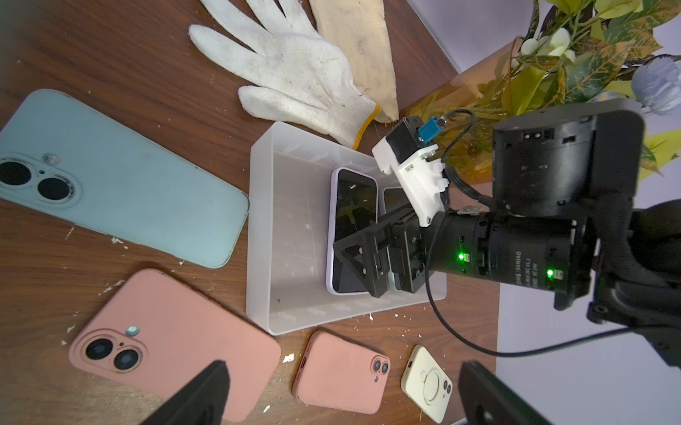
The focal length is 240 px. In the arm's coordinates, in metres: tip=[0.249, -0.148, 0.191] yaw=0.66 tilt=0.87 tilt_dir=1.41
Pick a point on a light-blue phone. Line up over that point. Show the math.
Light-blue phone: at (121, 176)
Going straight down, the gripper lands at: (219, 294)
Error right in the picture ~ -0.074 m
Error up in the picture ~ 0.093 m
Picture right, in the arm's axes = (cos(yaw), sin(yaw)) = (cos(0.66), sin(0.66)) = (0.790, 0.613)
Picture up, in the arm's axes = (-sin(yaw), cos(yaw)) = (-0.613, 0.790)
Move = error right * picture right + error up * picture up = -0.074 * (0.790, 0.613) + 0.093 * (-0.613, 0.790) = (-0.115, 0.028) m
New position = tip + move = (0.249, -0.148) + (-0.115, 0.028) = (0.134, -0.120) m
Distance to move = sqrt((-0.115)**2 + 0.028**2) = 0.118 m
Lined up before the move (within 0.02 m)? 0.118 >= 0.02, so no
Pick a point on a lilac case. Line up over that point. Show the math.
Lilac case: at (350, 220)
Going straight down, the gripper lands at: (219, 294)
Error right in the picture ~ 0.153 m
Error up in the picture ~ 0.073 m
Picture right, in the arm's axes = (cos(yaw), sin(yaw)) = (cos(0.66), sin(0.66)) = (0.790, 0.613)
Picture up, in the arm's axes = (-sin(yaw), cos(yaw)) = (-0.613, 0.790)
Move = error right * picture right + error up * picture up = 0.153 * (0.790, 0.613) + 0.073 * (-0.613, 0.790) = (0.076, 0.151) m
New position = tip + move = (0.249, -0.148) + (0.076, 0.151) = (0.325, 0.003) m
Distance to move = sqrt(0.076**2 + 0.151**2) = 0.169 m
Lined up before the move (within 0.02 m)? 0.169 >= 0.02, so no
